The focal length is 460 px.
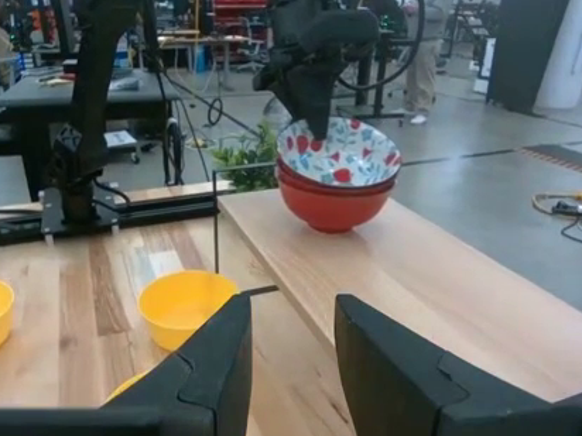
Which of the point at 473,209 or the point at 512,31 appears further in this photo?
the point at 512,31

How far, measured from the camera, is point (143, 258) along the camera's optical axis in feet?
2.257

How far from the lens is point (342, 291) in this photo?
373 mm

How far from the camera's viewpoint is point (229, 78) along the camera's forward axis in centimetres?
488.4

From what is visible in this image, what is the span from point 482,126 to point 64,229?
512.8cm

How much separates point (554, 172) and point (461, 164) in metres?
0.708

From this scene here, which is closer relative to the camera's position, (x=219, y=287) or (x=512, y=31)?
(x=219, y=287)

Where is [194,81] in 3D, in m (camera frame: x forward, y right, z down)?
(4.850, -1.036, -1.454)

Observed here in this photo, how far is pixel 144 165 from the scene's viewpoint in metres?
3.358

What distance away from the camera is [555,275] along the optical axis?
245.7cm

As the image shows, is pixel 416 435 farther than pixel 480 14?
No

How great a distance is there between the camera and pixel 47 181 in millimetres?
744

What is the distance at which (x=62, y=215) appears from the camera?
74.5cm

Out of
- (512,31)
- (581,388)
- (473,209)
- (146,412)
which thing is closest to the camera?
(146,412)

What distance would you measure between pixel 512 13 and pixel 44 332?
6046 mm

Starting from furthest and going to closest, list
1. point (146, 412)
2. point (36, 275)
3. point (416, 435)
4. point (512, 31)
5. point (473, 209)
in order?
1. point (512, 31)
2. point (473, 209)
3. point (36, 275)
4. point (416, 435)
5. point (146, 412)

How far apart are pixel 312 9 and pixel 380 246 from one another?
0.788ft

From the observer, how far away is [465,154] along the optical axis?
4.241 m

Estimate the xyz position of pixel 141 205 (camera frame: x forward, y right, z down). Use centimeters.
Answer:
(84.1, -28.0, -2.4)

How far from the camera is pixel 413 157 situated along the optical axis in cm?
408.4

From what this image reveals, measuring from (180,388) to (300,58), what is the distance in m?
0.431

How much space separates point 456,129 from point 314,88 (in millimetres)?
4890

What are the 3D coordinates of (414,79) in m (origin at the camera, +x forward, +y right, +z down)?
(4.985, 1.277, -1.445)
